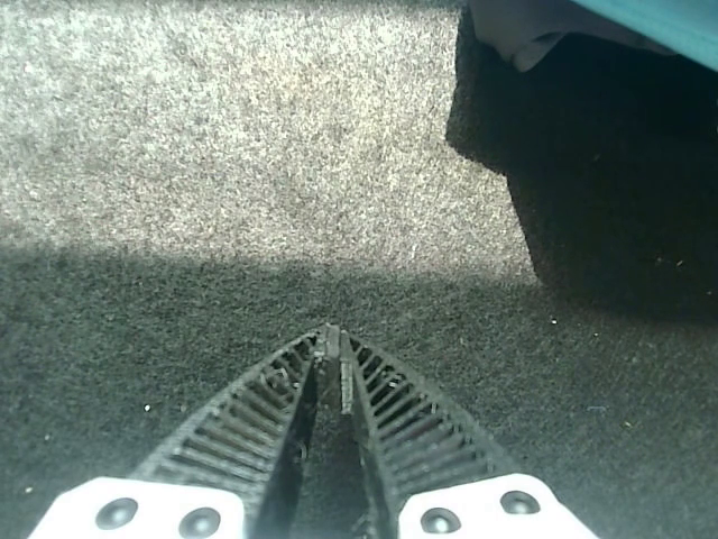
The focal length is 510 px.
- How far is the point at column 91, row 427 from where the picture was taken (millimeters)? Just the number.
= 138
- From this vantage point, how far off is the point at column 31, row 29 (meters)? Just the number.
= 0.155
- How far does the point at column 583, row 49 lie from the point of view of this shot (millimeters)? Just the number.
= 153
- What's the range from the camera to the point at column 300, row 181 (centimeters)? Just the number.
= 14.7
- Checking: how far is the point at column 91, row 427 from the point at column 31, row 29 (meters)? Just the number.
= 0.119
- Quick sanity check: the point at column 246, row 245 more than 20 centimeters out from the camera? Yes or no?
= no
